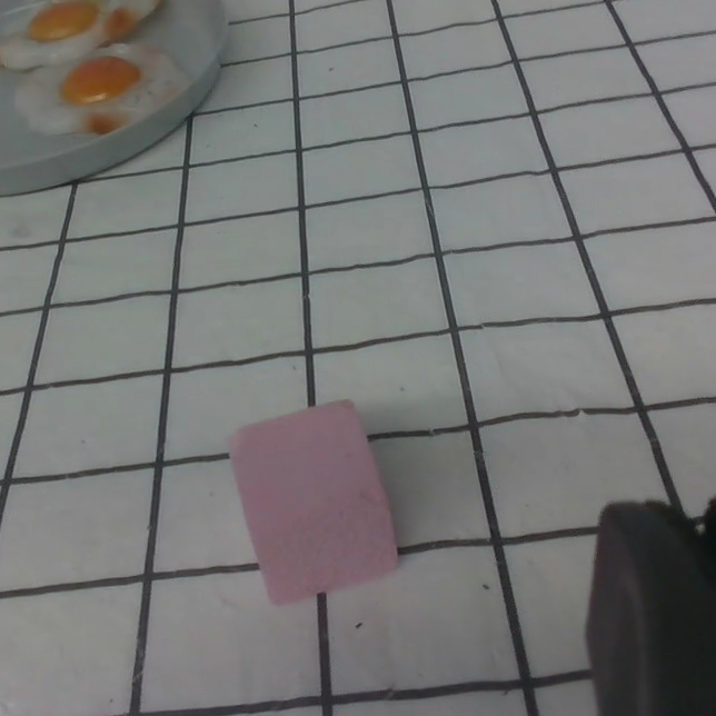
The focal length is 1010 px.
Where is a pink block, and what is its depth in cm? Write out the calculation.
Position in the image: (300, 456)
Edges: (290, 415), (338, 587)
Size in the image = √((338 − 290)² + (587 − 415)²) = 179 px
Real size ≈ 4.7 cm
Depth = focal length × real size / size in the image = 1010 × 4.7 / 179 = 26.5 cm
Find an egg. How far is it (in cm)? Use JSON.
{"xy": [83, 19], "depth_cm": 51.5}
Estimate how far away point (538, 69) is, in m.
0.44
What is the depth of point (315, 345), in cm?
33.8
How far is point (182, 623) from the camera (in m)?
0.27
